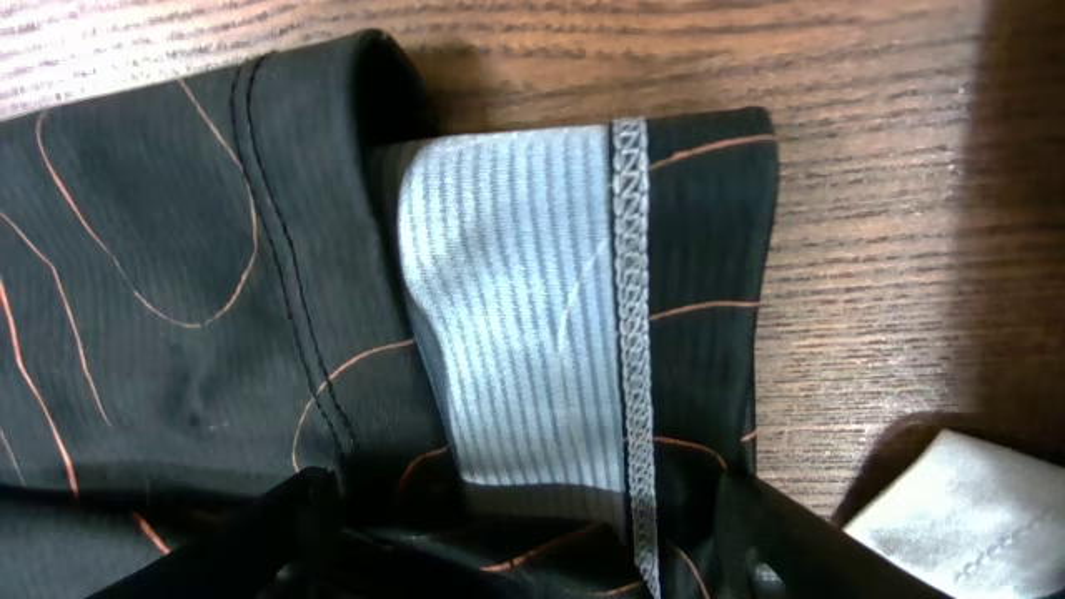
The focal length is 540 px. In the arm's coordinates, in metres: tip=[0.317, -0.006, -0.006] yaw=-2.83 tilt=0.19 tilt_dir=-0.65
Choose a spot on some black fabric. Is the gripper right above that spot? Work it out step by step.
Black fabric: at (208, 371)
Where the gripper would land: (526, 495)
Gap right in the picture ≈ -0.056 m
Gap up in the picture ≈ 0.020 m
Picture right, in the arm's axes = (cos(yaw), sin(yaw)) = (cos(-2.83), sin(-2.83)) = (-0.952, -0.307)
Picture up, in the arm's axes = (-sin(yaw), cos(yaw)) = (0.307, -0.952)
Move = gap right × picture right + gap up × picture up = -0.056 × (-0.952, -0.307) + 0.020 × (0.307, -0.952) = (0.059, -0.002) m
Target = tip + move = (0.317, -0.006) + (0.059, -0.002) = (0.376, -0.008) m
Length of the move = √(0.059² + (-0.002)²) = 0.059 m
Lined up (within 0.02 m)? 0.059 ≥ 0.02, so no
